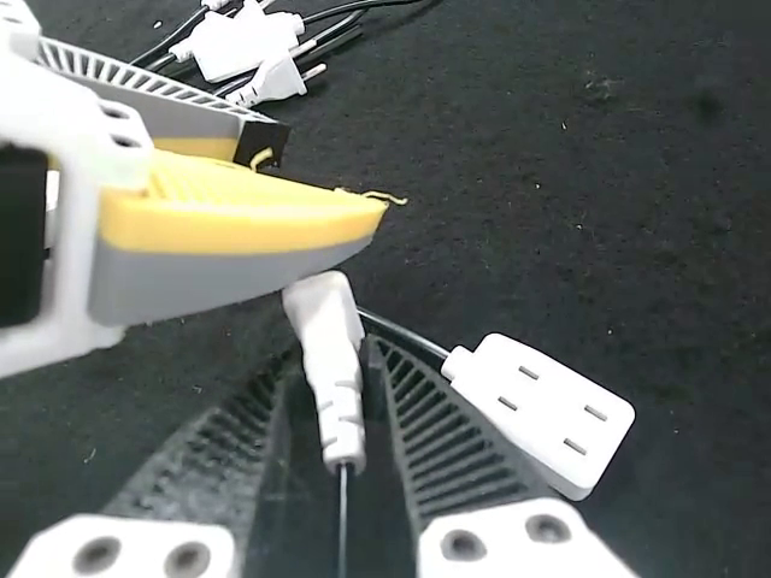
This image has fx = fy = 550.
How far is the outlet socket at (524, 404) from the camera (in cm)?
16.0
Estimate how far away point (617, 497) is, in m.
0.16
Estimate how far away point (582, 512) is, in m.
0.16
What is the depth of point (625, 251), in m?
0.21
